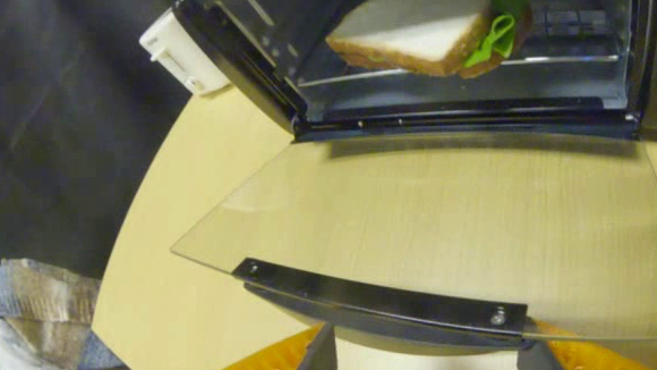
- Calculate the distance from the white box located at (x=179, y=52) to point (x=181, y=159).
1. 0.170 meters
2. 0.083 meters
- 1
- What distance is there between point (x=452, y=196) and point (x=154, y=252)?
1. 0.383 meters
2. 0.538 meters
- 1
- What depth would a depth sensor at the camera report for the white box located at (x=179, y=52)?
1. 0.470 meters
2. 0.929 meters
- 1
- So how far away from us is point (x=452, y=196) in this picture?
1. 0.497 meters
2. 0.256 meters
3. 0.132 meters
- 2
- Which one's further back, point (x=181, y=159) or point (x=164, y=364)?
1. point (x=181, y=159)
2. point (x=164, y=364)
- 1
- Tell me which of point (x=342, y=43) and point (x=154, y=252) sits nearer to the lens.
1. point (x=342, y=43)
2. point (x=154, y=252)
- 1
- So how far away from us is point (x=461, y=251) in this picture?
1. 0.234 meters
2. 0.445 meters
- 1
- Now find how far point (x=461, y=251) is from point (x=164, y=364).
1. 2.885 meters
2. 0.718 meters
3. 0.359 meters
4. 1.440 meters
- 3
